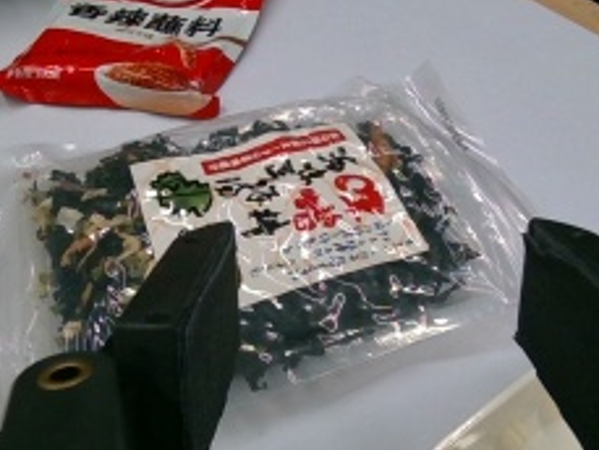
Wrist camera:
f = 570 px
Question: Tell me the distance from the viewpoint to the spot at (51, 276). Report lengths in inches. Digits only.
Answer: 10.3

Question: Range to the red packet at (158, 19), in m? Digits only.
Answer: 0.416

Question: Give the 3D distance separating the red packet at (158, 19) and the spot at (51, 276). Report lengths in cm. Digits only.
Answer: 23.1

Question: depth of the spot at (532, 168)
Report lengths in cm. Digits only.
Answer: 32.3

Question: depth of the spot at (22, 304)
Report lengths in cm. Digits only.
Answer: 26.1

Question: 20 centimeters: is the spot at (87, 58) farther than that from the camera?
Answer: Yes.

